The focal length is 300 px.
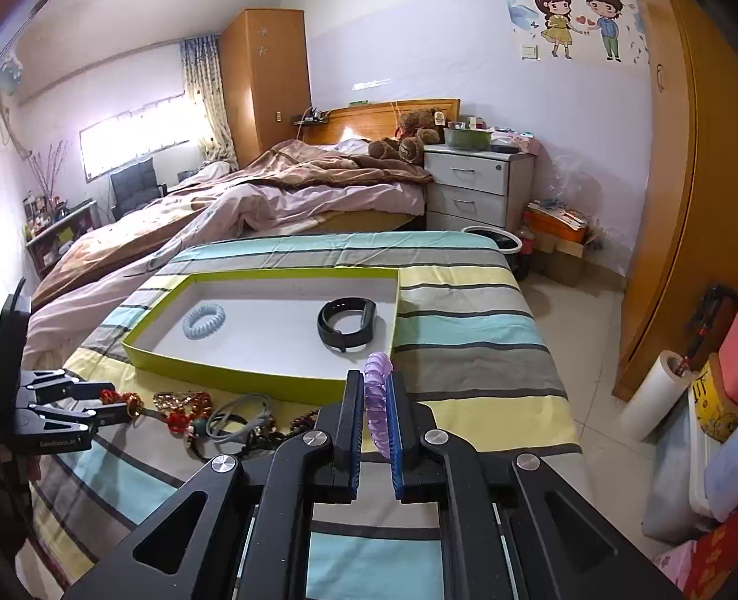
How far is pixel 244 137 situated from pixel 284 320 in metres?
2.637

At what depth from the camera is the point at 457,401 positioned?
20.1 centimetres

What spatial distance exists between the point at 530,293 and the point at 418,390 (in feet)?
3.858

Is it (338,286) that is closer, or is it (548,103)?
(338,286)

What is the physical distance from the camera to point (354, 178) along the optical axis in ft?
3.720

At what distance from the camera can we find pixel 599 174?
1.004 meters

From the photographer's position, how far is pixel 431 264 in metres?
0.375

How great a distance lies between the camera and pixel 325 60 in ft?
6.079

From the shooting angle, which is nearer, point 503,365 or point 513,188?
point 503,365

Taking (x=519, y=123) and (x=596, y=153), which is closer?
(x=596, y=153)

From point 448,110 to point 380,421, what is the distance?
66.50 inches

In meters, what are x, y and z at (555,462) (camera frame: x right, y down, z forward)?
(0.123, 0.106, 0.144)

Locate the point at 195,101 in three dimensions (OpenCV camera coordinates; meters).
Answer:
(-1.660, -1.904, 1.997)

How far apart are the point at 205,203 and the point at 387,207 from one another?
0.834 metres

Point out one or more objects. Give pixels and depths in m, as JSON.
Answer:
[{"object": "purple coil", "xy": [377, 397], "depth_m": 0.121}, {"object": "tray", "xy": [259, 375], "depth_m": 0.195}]

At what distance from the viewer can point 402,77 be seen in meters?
1.528

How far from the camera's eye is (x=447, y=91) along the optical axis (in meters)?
1.384

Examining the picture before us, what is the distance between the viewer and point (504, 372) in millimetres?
215
